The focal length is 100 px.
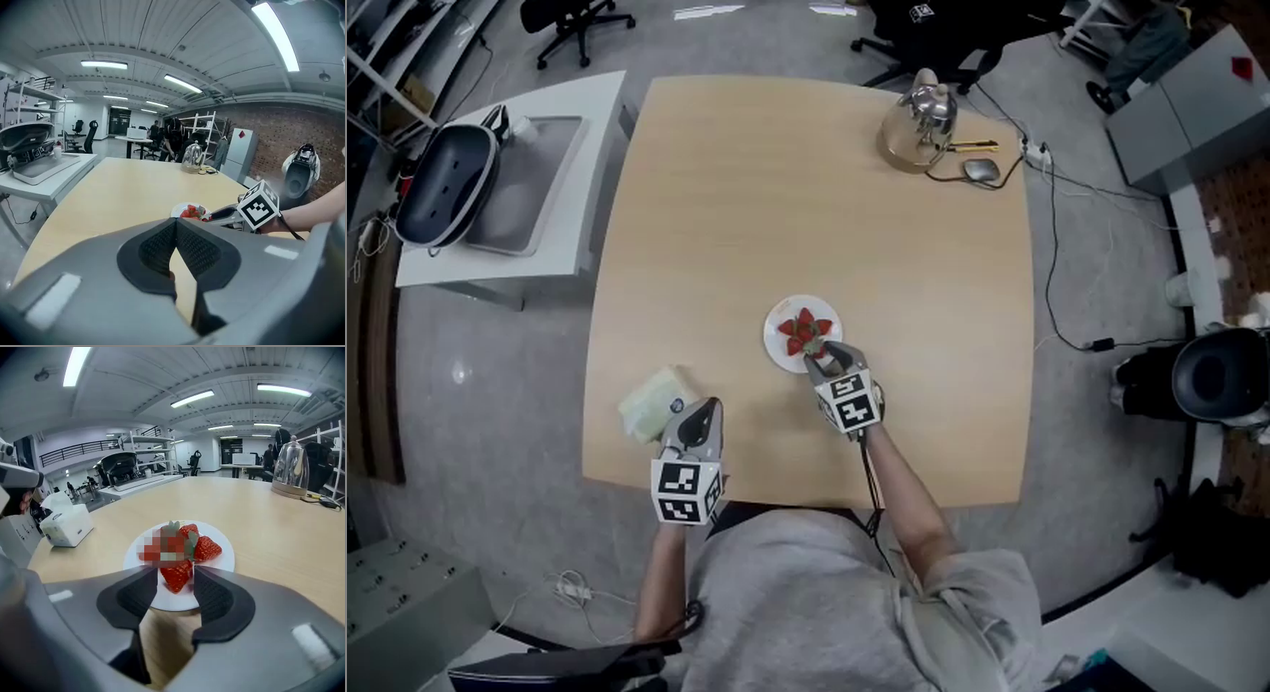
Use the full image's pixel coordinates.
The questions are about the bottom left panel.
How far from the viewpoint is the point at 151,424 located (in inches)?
118.26

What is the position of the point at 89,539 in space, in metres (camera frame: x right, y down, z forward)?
(-0.205, 0.050, 0.212)

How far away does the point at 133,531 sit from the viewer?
0.217 metres

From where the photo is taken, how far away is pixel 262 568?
96 millimetres

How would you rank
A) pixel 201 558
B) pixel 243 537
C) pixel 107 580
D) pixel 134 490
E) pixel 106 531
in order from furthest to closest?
pixel 134 490
pixel 106 531
pixel 243 537
pixel 201 558
pixel 107 580

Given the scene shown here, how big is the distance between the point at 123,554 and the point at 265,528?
26.1cm

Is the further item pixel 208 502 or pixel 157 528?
pixel 208 502

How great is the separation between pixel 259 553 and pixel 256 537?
3.5 centimetres

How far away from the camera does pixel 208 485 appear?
1.514ft

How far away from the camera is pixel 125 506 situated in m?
0.375

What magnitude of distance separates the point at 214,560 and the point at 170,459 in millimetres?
4440

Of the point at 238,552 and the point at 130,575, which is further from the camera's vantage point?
the point at 238,552

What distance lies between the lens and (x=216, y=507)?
25.7 centimetres

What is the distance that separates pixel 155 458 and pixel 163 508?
3.800 meters

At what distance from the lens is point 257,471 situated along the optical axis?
6.882ft

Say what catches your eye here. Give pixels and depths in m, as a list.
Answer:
- strawberry (177, 575): 0.109 m
- plate (224, 560): 0.114 m

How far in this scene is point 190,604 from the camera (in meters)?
0.079

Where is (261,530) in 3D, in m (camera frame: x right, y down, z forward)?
(0.163, 0.022, 0.151)
